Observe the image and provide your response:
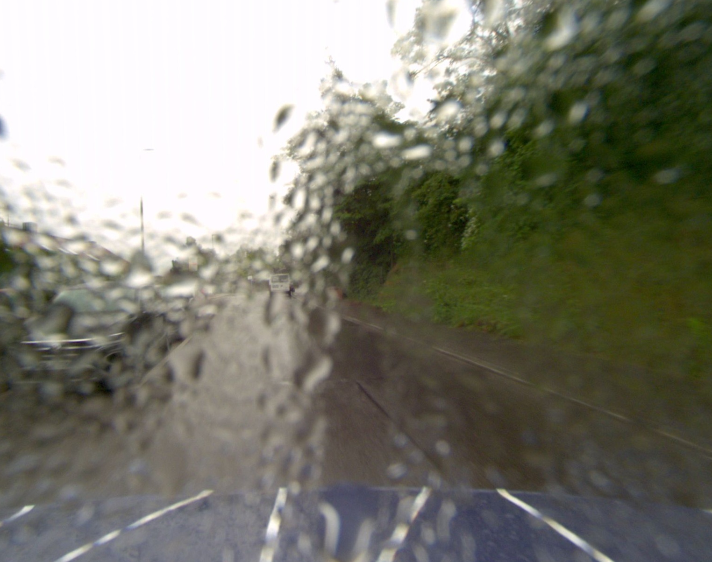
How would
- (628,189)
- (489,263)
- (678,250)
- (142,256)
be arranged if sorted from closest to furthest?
(678,250) → (628,189) → (489,263) → (142,256)

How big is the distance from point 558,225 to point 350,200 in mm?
11209

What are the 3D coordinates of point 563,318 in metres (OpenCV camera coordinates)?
(3.42, 0.64, 8.01)

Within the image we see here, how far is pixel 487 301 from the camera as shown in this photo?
10.1 m

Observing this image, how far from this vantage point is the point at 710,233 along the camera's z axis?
626 centimetres

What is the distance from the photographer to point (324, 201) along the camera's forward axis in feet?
70.5

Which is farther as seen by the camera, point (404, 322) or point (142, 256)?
point (142, 256)

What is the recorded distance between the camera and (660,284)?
656cm

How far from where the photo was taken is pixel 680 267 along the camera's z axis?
6359mm

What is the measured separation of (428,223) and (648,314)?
7.18 m

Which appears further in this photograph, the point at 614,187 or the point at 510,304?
the point at 510,304

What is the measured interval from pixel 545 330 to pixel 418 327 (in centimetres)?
456

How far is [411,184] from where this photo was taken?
1478 centimetres

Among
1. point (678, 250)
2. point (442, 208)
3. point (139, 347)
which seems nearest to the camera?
point (139, 347)

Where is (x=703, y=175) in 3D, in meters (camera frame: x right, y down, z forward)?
(4.45, -1.39, 6.45)

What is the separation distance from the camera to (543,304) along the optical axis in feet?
28.1

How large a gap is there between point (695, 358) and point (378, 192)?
14.5m

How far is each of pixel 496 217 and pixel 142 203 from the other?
621 inches

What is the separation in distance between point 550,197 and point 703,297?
149 inches

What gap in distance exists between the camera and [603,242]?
785cm

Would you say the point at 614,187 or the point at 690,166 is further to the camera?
the point at 614,187

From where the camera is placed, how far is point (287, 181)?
22868mm

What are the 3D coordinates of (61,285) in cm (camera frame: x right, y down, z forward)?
(-771, 12, 995)
